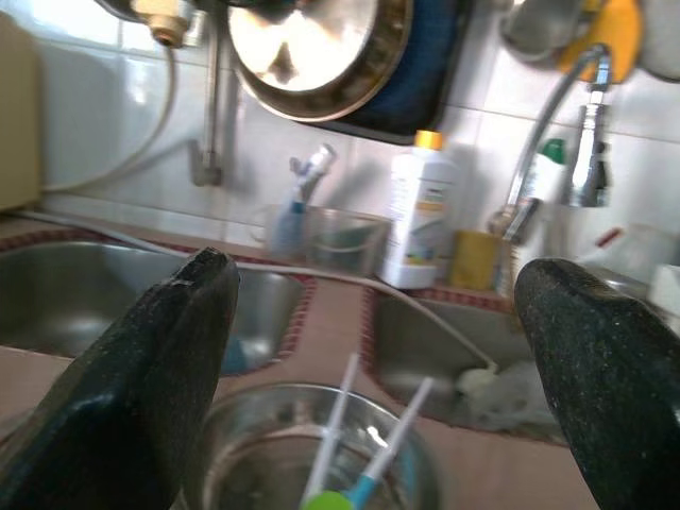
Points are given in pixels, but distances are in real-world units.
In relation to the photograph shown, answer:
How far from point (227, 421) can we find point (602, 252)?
61.7cm

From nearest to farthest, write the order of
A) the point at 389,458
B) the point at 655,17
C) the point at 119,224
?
the point at 389,458 → the point at 655,17 → the point at 119,224

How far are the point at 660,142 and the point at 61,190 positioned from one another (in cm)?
97.1

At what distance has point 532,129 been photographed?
0.664 meters

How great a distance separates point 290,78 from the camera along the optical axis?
598 millimetres

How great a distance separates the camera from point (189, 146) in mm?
628

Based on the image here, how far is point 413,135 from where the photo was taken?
2.115ft

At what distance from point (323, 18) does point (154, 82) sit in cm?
29.9

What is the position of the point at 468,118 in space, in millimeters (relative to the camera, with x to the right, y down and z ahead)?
(200, -200, 668)

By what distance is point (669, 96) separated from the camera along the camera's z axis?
2.095 feet

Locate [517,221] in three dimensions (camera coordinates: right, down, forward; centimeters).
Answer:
(25.7, -3.6, 61.7)

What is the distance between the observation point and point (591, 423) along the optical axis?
0.240 feet

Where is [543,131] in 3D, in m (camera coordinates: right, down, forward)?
(0.292, -0.165, 0.611)

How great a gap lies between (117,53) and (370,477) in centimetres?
72.0

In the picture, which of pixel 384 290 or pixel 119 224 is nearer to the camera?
pixel 384 290

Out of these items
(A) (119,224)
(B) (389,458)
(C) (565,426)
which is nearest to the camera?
(C) (565,426)

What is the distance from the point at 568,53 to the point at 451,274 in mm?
366

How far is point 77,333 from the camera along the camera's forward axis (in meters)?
0.642

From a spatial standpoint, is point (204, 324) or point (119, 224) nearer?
point (204, 324)

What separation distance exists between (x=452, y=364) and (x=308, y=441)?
1.441 feet

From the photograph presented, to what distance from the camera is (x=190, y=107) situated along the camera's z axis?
0.683 m

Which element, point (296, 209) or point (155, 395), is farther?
point (296, 209)

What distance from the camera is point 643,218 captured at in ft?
2.225
